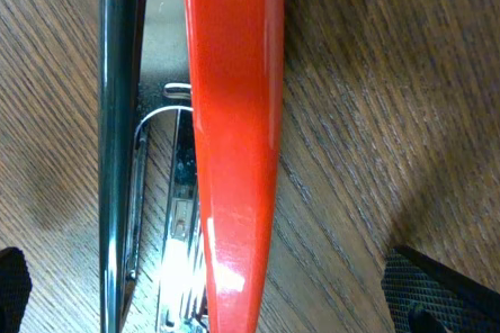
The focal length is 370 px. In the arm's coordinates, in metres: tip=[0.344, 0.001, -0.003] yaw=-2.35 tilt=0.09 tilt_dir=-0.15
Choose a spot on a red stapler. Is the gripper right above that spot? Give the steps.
Red stapler: pixel (232, 102)
Spot straight below the gripper: (207, 266)
Gap right in the image ≈ 0.005 m
Gap up in the image ≈ 0.049 m
Image right, in the arm's axes = (cos(yaw), sin(yaw)) = (cos(-2.35), sin(-2.35)) = (-0.703, -0.711)
Image up, in the arm's axes = (-sin(yaw), cos(yaw)) = (0.711, -0.703)
Move = gap right × image right + gap up × image up = 0.005 × (-0.703, -0.711) + 0.049 × (0.711, -0.703) = (0.031, -0.038) m
Goal = tip + move = (0.344, 0.001) + (0.031, -0.038) = (0.375, -0.037) m
Distance to move = √(0.031² + (-0.038)²) = 0.049 m
Lined up (within 0.02 m)? 0.049 ≥ 0.02, so no
